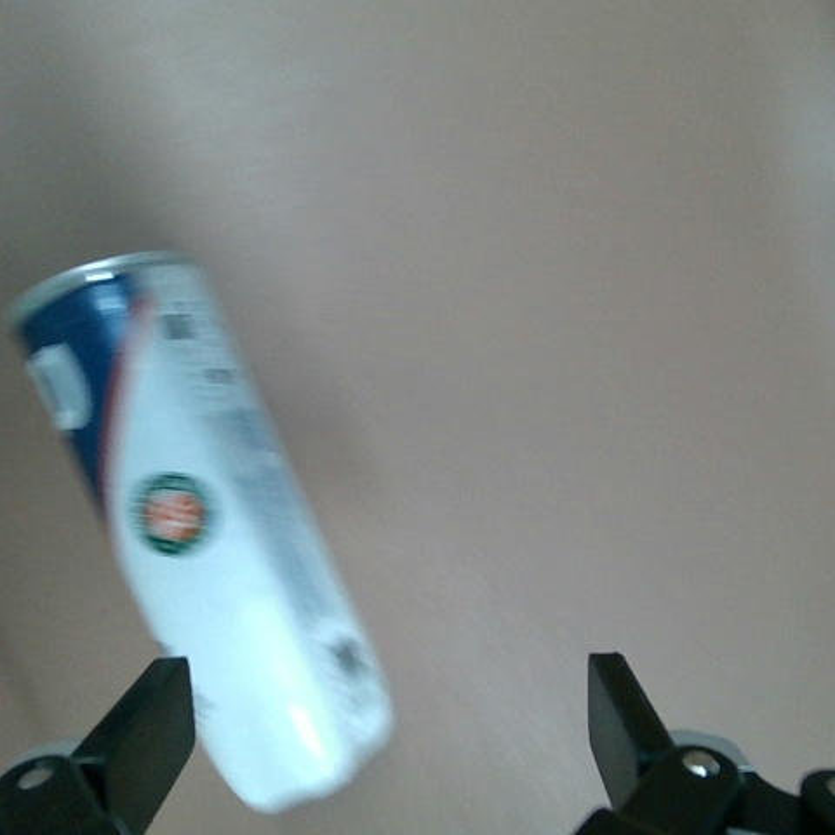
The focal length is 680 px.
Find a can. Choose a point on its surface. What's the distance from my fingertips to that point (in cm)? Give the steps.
Where the fingertips would meet: at (391, 665), depth: about 16.4 cm
Can: at (136, 369), depth: about 22.6 cm
Ahead = object depth - fingertip depth = 22.6 - 16.4 = 6.2 cm
Right of the fingertips: about -9.0 cm
Down from the fingertips: about -7.7 cm
Total distance = sqrt(ahead^2 + right^2 + down^2) = sqrt(6.2^2 + (-9.0)^2 + (-7.7)^2) = 13.4 cm
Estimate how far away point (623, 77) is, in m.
0.363
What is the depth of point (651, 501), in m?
0.350
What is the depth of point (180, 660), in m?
0.145
